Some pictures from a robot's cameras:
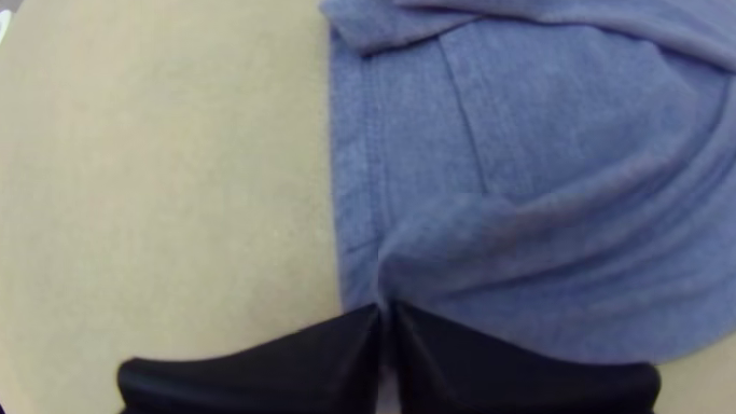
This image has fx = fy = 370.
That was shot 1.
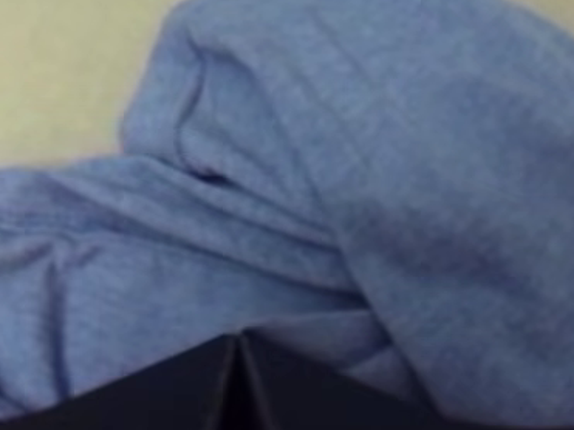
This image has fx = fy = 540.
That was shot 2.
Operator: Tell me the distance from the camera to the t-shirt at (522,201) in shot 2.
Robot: 13.5 centimetres
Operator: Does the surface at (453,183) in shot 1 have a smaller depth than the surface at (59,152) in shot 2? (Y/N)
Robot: Y
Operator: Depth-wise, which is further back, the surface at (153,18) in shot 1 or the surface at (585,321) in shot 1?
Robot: the surface at (153,18) in shot 1
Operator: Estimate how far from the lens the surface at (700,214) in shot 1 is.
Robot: 12.1 centimetres
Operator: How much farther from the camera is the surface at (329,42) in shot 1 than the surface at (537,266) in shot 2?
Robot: 2.7 centimetres
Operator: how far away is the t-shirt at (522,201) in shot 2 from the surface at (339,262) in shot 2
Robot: 5.3 centimetres
